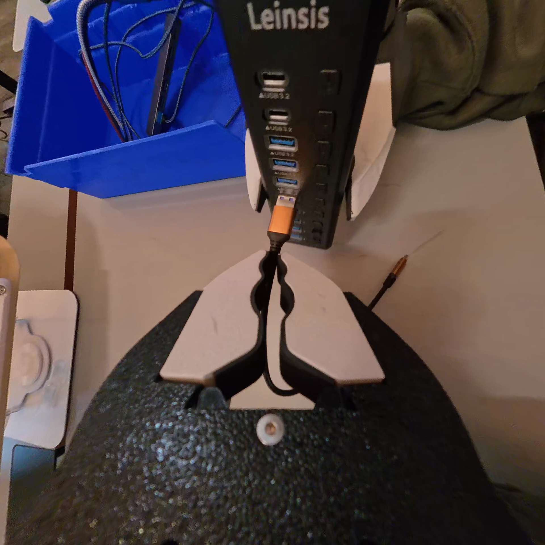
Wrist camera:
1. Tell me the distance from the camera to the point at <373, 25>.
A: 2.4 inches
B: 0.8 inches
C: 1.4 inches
A: 2.4 inches
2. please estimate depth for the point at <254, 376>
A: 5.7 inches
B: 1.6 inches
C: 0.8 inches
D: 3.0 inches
D: 3.0 inches
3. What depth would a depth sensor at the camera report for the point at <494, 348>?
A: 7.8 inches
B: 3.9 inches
A: 7.8 inches
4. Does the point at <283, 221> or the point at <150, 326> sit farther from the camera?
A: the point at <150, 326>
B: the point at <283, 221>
A: the point at <150, 326>
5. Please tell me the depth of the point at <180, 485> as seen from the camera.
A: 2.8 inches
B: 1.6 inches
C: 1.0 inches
B: 1.6 inches
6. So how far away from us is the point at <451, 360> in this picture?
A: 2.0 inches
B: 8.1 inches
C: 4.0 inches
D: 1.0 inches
B: 8.1 inches
